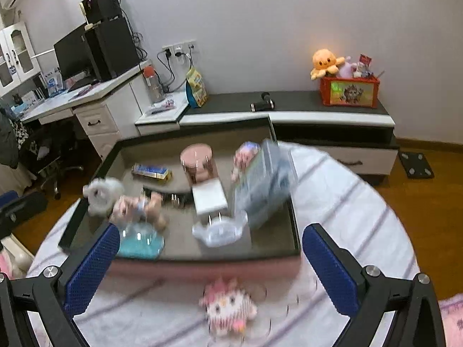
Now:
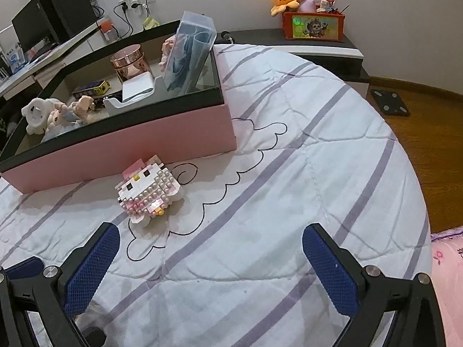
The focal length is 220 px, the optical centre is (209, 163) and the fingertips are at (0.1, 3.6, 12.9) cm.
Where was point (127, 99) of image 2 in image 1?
[204, 216]
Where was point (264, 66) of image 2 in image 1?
[322, 186]
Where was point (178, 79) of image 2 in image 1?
[254, 206]
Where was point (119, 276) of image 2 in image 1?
out of view
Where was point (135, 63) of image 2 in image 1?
[204, 165]
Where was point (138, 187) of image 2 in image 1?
[226, 311]
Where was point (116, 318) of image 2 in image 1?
out of view
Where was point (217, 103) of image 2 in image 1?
[296, 256]
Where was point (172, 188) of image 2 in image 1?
[251, 312]
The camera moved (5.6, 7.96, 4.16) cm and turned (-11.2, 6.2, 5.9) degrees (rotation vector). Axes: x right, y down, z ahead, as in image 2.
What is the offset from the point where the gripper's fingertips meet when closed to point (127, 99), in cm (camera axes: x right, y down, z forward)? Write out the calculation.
Match in image 1: (204, 216)
Lens distortion: too large to triangulate
Depth by eye ≈ 22.2 cm
Right of the camera ≈ -9.0 cm
Down from the camera ≈ -7.0 cm
Offset = (right, down, depth) - fingertips = (-9.0, -7.0, 22.2) - (0.1, 3.6, 12.9) = (-9.1, -10.6, 9.3) cm
Between the fingers? no
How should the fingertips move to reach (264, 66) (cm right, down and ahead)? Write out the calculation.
Match in image 1: (322, 186)
Lens distortion: too large to triangulate
Depth by eye ≈ 24.2 cm
Right of the camera ≈ 6.7 cm
Down from the camera ≈ -11.8 cm
Offset = (right, down, depth) - fingertips = (6.7, -11.8, 24.2) - (0.1, 3.6, 12.9) = (6.6, -15.4, 11.3) cm
Between the fingers? no
